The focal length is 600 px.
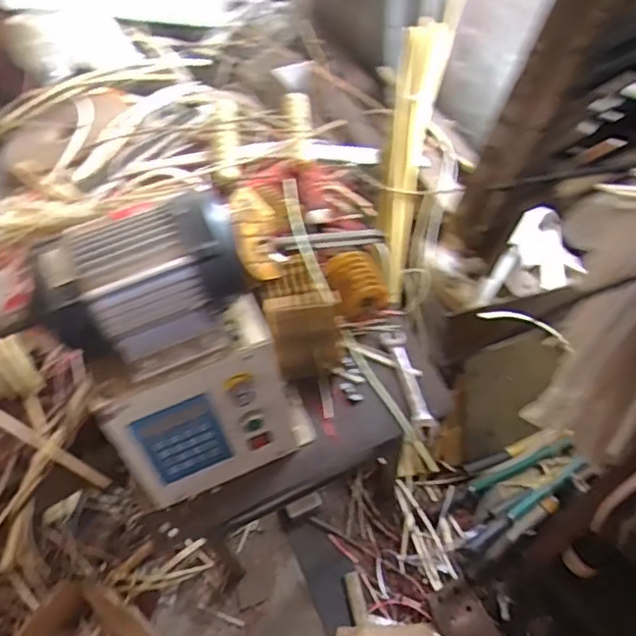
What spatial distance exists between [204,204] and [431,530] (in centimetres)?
94.8

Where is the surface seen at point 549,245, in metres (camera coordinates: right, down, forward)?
(0.476, -0.148, 1.238)

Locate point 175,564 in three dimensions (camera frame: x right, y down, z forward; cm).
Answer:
(-30.7, 53.0, 129.2)

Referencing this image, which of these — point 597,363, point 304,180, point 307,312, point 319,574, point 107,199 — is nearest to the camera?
point 597,363

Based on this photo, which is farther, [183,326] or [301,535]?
[301,535]

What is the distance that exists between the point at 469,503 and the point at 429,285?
49.4 centimetres

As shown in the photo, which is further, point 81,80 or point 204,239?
point 81,80

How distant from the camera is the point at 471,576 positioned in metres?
1.189

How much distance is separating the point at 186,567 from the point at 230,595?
4.33 inches

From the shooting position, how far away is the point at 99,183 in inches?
42.20

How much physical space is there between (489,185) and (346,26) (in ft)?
2.473

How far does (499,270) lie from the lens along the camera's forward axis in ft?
4.079

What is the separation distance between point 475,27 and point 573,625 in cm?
137.3

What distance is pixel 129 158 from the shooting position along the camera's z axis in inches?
44.45

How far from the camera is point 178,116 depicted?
3.908ft

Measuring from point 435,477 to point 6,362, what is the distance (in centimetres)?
89.3

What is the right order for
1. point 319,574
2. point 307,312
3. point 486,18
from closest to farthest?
point 307,312 < point 319,574 < point 486,18

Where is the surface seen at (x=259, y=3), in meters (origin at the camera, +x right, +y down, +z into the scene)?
(-0.158, -0.852, 1.629)

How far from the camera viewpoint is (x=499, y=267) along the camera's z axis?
4.073 feet

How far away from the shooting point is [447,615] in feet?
3.930

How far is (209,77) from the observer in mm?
1482

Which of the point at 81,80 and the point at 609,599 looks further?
the point at 81,80

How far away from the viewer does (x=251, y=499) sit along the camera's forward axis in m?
0.867
